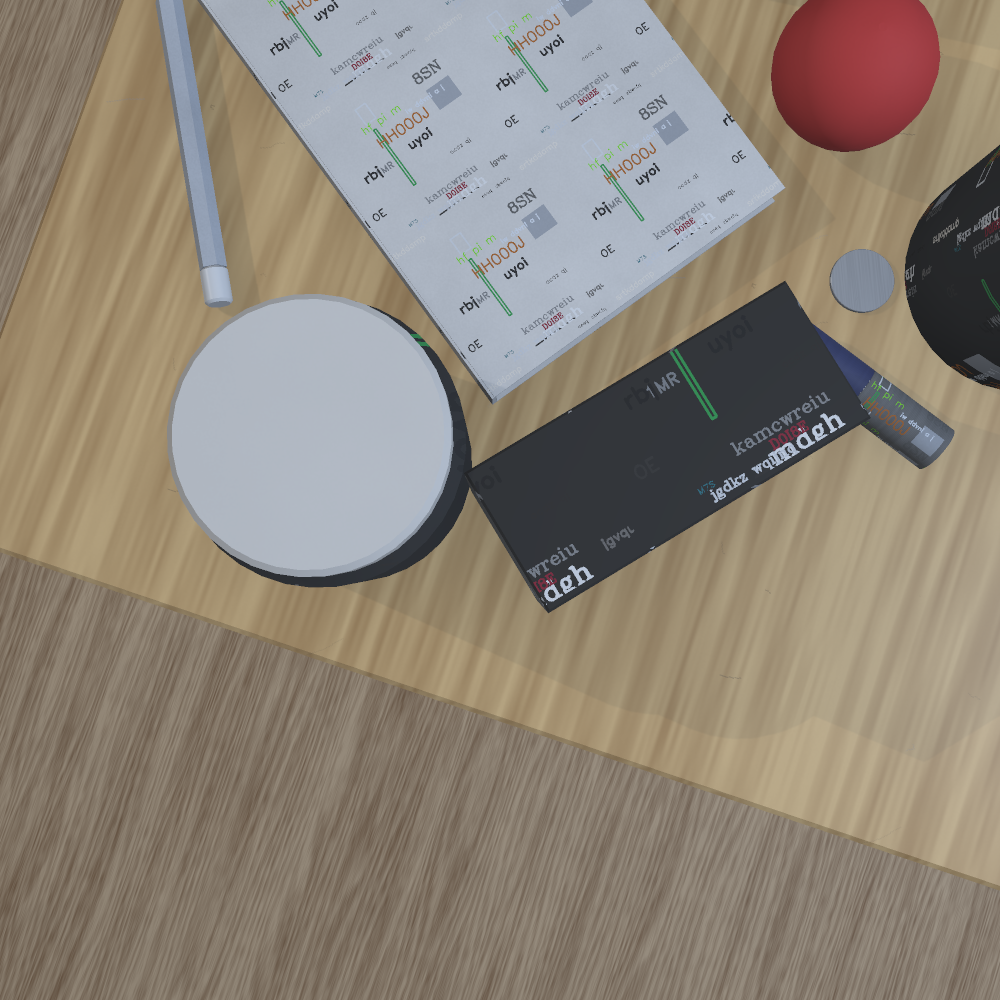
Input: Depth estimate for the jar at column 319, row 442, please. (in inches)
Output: 11.5in
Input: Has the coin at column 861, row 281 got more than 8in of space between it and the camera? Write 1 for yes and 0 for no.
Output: 1
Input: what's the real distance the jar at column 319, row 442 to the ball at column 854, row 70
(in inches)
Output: 8.5in
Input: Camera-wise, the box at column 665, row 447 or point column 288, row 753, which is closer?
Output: the box at column 665, row 447
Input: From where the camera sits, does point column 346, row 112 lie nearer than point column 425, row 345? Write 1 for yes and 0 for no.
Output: 0
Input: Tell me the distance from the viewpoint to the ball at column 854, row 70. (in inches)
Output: 13.5in
